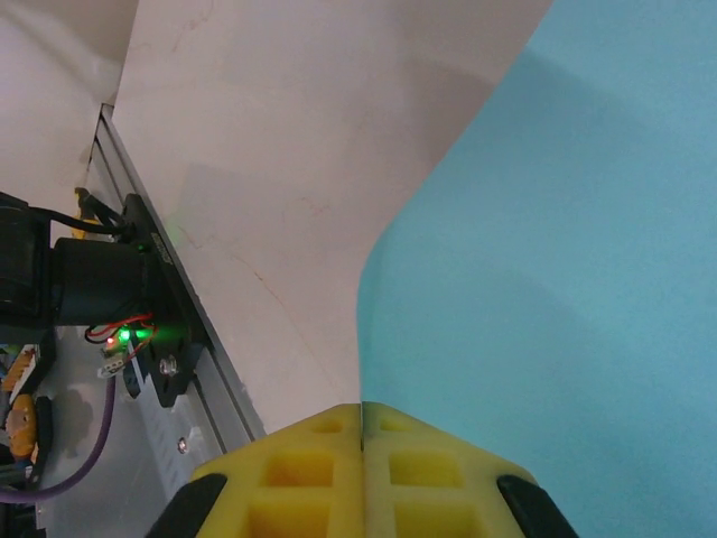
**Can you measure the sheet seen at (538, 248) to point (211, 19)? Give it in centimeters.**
Around 29.3 centimeters, point to point.

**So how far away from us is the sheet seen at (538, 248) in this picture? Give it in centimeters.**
Approximately 12.2 centimeters.

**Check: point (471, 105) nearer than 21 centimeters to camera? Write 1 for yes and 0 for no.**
1

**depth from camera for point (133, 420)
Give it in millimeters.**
The camera is 365 millimeters from point (133, 420).

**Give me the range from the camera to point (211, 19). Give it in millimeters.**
Looks like 306 millimeters.

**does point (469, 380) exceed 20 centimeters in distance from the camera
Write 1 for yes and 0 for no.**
0

